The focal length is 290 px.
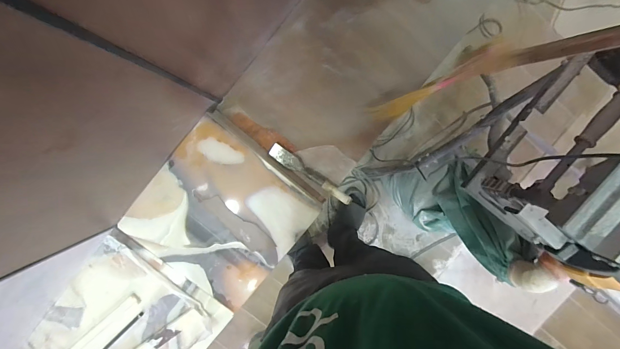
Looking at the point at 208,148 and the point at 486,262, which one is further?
the point at 486,262

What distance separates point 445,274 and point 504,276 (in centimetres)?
57.2

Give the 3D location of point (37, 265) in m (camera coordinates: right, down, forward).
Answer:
(-0.593, 0.198, 0.628)

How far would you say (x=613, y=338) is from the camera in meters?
1.285

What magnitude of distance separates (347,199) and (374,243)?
525mm

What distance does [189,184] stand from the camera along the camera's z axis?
80.1cm

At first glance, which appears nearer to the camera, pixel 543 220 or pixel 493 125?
pixel 543 220

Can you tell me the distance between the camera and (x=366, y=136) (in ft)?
2.740

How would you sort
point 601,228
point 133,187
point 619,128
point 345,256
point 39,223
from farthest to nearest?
point 619,128 > point 345,256 > point 133,187 > point 39,223 > point 601,228

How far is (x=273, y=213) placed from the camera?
32.66 inches

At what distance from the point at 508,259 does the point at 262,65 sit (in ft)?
2.773

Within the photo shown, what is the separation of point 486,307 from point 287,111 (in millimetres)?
1249

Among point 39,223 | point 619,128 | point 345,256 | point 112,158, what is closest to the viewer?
point 39,223

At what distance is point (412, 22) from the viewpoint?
32.61 inches

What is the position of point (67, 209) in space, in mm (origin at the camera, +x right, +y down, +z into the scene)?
(-537, 77, 639)

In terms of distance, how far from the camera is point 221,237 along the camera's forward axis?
81.9cm

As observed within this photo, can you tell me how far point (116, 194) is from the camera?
80.3 cm

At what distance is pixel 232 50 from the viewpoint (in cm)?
68.6

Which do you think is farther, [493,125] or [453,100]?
[453,100]

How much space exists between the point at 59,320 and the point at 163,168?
0.573 m

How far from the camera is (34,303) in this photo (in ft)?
2.533

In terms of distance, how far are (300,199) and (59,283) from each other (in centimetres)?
68.7

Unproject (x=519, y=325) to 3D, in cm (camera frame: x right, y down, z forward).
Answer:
(97.0, 69.6, 133.4)
